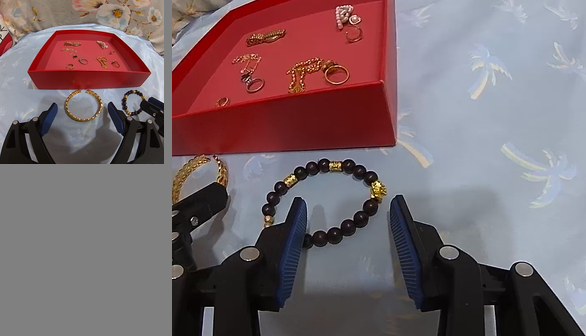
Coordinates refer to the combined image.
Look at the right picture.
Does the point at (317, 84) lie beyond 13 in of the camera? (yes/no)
No

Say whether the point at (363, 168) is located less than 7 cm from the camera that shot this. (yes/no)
No

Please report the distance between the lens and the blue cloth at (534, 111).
Approximately 15.2 cm.

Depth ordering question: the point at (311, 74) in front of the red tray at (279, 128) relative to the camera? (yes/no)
No

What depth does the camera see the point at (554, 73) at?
I'd say 16.6 cm.

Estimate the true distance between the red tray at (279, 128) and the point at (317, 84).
Approximately 7.6 cm.

